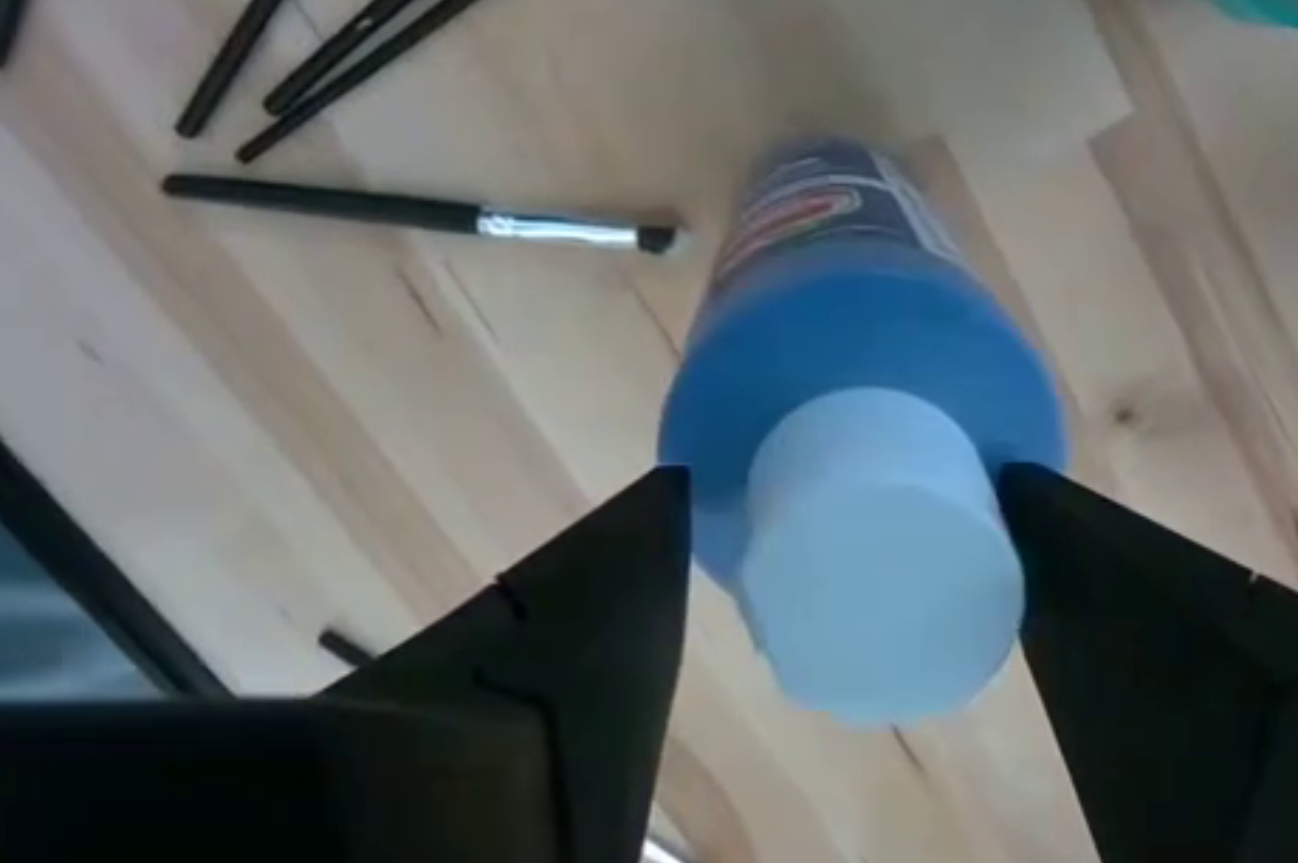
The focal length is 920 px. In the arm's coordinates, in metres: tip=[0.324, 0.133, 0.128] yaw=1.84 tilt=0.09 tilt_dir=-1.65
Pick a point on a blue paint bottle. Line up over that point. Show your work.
Blue paint bottle: at (853, 418)
Where the gripper would land: (868, 510)
Offset right in the image ≈ -0.002 m
Offset up in the image ≈ 0.016 m
Image right, in the arm's axes = (cos(yaw), sin(yaw)) = (cos(1.84), sin(1.84)) = (-0.266, 0.964)
Image up, in the arm's axes = (-sin(yaw), cos(yaw)) = (-0.964, -0.266)
Move = offset right × image right + offset up × image up = -0.002 × (-0.266, 0.964) + 0.016 × (-0.964, -0.266) = (-0.015, -0.006) m
Target = tip + move = (0.324, 0.133) + (-0.015, -0.006) = (0.309, 0.127) m
Length of the move = √((-0.015)² + (-0.006)²) = 0.016 m
Already lined up (within 0.02 m)? 0.016 < 0.02, so yes
